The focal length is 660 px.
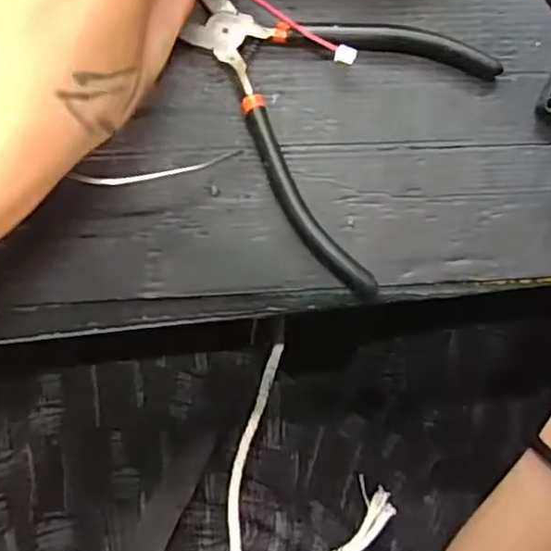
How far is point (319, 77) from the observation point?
307mm

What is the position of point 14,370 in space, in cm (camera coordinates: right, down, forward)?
(-17.4, 6.3, 47.3)

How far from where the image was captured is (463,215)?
1.004ft

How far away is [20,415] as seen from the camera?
46.5 cm

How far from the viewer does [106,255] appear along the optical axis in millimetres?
312

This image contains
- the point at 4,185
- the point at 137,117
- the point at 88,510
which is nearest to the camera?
the point at 4,185

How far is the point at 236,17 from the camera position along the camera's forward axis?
296mm

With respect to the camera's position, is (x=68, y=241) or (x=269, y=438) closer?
(x=68, y=241)

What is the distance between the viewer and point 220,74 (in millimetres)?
306

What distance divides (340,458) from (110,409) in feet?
0.510

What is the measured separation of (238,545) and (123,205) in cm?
23.0

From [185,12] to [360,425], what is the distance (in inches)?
11.92

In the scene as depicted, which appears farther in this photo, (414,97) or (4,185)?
(414,97)

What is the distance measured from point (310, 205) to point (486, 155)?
88 millimetres

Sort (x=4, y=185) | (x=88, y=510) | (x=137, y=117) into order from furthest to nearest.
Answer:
(x=88, y=510) → (x=137, y=117) → (x=4, y=185)

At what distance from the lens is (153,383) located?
466 mm

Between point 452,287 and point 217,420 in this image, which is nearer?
point 452,287

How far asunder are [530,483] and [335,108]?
0.197m

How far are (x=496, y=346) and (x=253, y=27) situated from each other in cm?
29.3

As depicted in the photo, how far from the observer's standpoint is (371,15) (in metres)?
0.306

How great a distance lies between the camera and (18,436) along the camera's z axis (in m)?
0.459

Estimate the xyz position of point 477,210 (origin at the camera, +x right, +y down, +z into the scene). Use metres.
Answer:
(0.097, -0.031, 0.305)

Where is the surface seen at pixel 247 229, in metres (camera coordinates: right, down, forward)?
(-0.012, -0.022, 0.311)
